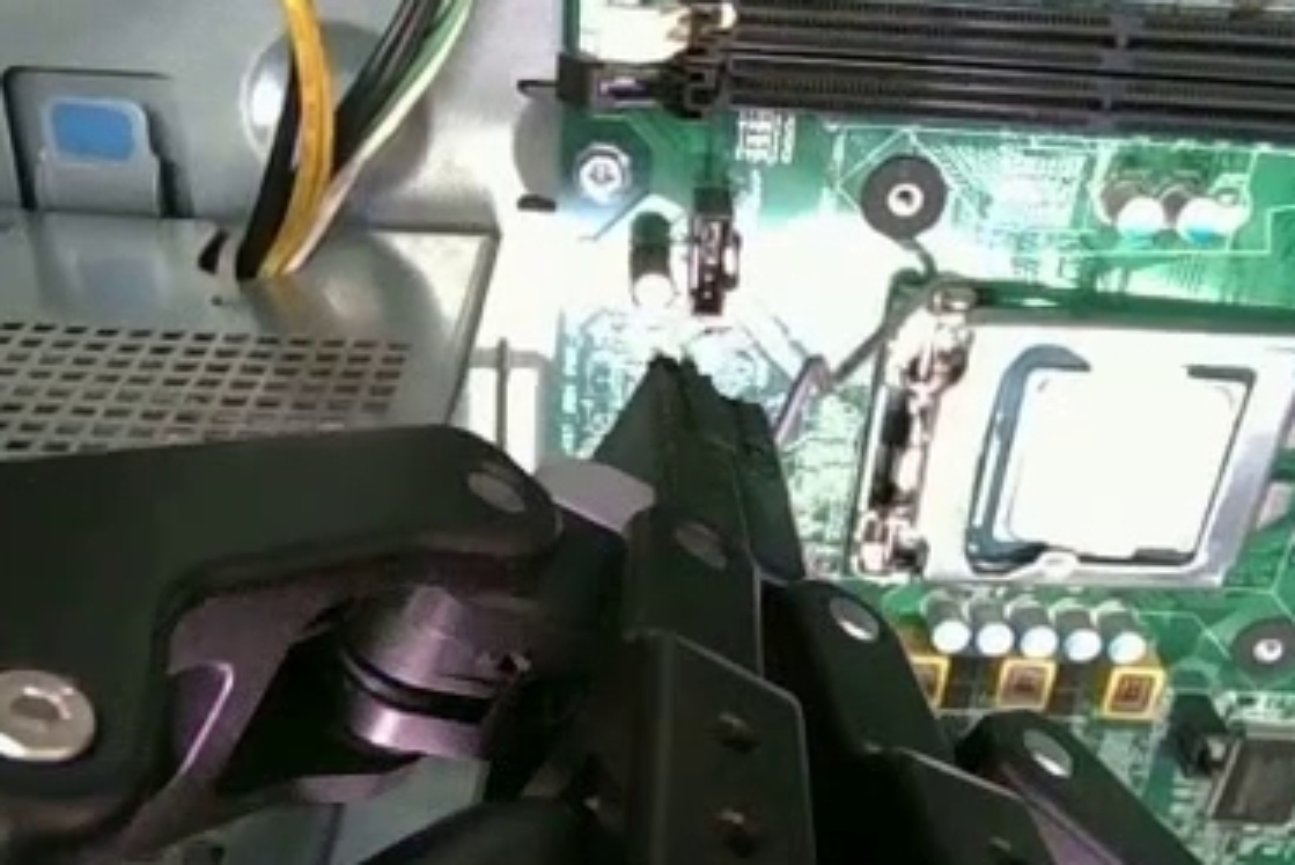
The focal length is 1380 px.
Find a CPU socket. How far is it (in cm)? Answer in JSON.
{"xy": [1046, 446], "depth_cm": 21.1}
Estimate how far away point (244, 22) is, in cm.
19.8
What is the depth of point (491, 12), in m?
0.194
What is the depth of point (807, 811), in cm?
8.9
